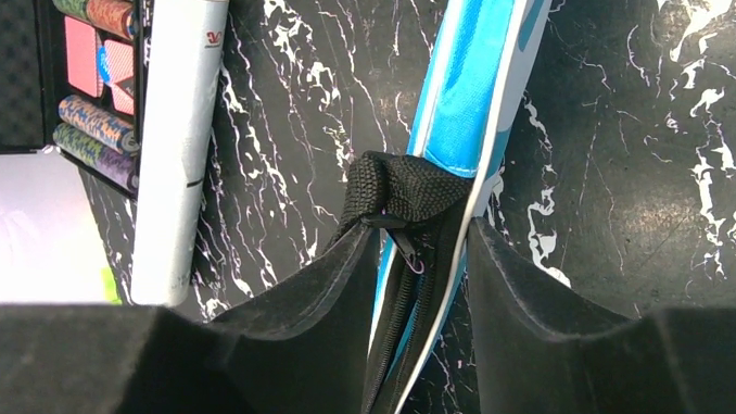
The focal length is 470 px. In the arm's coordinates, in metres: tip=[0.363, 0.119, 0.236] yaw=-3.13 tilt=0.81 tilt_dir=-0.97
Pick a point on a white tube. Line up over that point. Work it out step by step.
White tube: pixel (191, 3)
Going straight down, the gripper lands at: (581, 138)
Error right in the picture ≈ -0.349 m
Error up in the picture ≈ 0.105 m
Picture right, in the arm's axes = (cos(yaw), sin(yaw)) = (cos(-3.13), sin(-3.13)) = (-1.000, -0.012)
Picture up, in the arm's axes = (-sin(yaw), cos(yaw)) = (0.012, -1.000)
Move = error right × picture right + error up × picture up = -0.349 × (-1.000, -0.012) + 0.105 × (0.012, -1.000) = (0.350, -0.101) m
Goal = tip + move = (0.363, 0.119) + (0.350, -0.101) = (0.713, 0.018) m
Distance to move = √(0.350² + (-0.101)²) = 0.364 m
Lined up before the move (within 0.02 m)? 0.364 ≥ 0.02, so no
